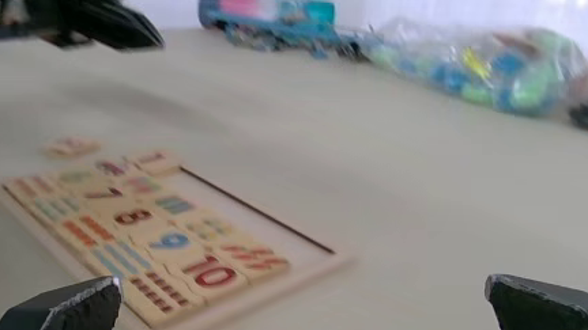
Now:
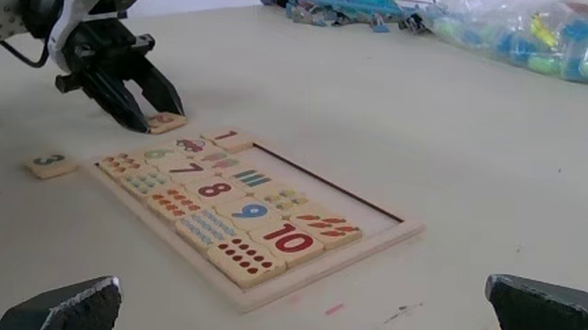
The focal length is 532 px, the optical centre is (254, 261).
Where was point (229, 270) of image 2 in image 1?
[140, 309]
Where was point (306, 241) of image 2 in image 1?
[229, 275]
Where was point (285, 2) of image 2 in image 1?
[224, 25]
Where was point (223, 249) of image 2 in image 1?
[136, 284]
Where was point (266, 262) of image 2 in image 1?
[182, 300]
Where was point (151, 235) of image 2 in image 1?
[57, 268]
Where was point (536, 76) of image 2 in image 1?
[470, 106]
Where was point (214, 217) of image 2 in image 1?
[129, 248]
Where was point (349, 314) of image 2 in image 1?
out of view
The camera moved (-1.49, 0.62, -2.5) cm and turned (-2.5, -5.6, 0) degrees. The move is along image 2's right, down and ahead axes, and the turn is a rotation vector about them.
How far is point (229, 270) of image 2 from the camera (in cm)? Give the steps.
In image 1: (140, 309)
Lens distortion: small
Corrected for the turn = (140, 309) rotated by (2.5, 5.6, 0) degrees = (194, 285)
Disparity in x = 194 - 229 = -35 px
Pixels from centre = 194 - 254 = -60 px
Depth = (focal length · move right - pixels from centre · move ahead) / disparity = (532 · (-1.49) - (-60) · (-2.5)) / (-35) = (-792.68 - 150) / (-35) = -942.68 / (-35) = 26.9 cm
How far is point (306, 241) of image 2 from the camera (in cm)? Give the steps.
In image 1: (229, 275)
Lens distortion: small
Corrected for the turn = (229, 275) rotated by (2.5, 5.6, 0) degrees = (281, 252)
Disparity in x = 281 - 306 = -25 px
Pixels from centre = 281 - 254 = 27 px
Depth = (focal length · move right - pixels from centre · move ahead) / disparity = (532 · (-1.49) - 27 · (-2.5)) / (-25) = (-792.68 - (-67.5)) / (-25) = -725.18 / (-25) = 29.0 cm
